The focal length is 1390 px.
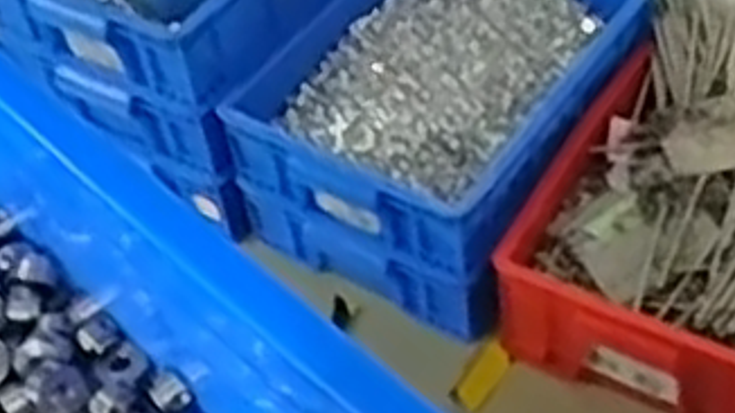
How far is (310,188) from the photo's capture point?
1484 mm

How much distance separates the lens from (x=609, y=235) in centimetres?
139.5

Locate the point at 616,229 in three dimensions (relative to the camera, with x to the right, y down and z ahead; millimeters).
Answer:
(252, 23, 1395)

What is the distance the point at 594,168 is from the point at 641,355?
0.263m

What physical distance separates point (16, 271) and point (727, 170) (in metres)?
1.046

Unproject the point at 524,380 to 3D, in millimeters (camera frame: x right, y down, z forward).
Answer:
(164, 182, 1450)

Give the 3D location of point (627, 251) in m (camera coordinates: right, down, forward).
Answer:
(0.263, 0.045, 1.390)

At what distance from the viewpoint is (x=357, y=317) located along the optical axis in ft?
5.036

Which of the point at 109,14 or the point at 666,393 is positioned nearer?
the point at 666,393

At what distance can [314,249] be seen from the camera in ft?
5.121

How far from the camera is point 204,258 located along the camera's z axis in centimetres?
43.4

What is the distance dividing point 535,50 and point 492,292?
13.02 inches

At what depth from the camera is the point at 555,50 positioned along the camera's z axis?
5.288 ft

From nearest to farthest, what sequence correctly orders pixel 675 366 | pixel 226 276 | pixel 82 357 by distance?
1. pixel 226 276
2. pixel 82 357
3. pixel 675 366

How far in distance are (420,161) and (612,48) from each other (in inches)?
12.81

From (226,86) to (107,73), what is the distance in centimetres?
13.0

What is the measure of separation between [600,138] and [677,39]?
185 mm

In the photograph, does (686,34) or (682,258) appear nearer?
(682,258)

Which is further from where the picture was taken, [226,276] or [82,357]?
[82,357]

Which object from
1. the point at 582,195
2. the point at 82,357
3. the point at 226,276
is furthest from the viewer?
the point at 582,195

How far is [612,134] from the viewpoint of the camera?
152.5 centimetres

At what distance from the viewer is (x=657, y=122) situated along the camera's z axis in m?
1.520

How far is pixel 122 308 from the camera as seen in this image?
53.7cm
